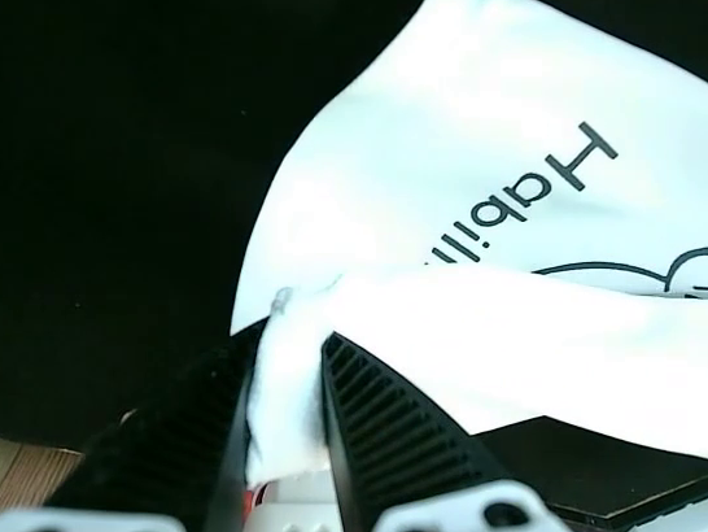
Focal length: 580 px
Can you tell if point [179, 117] is more than 15 inches away from the camera? Answer yes or no. No
With point [363, 396] as zero, what's the depth of point [520, 109]? Give it in inches. Answer in a sentence. The distance from the camera to point [520, 109] minus the distance to point [363, 396] comes out to 3.0 inches.
Has point [613, 149] got more than 4 inches of space between it and the camera? Answer yes or no. Yes
The white shirt at pixel [524, 251] closer than 20 inches to the lens? Answer yes or no. Yes
is point [12, 332] nearer to camera compared to point [367, 406]
Answer yes or no. No
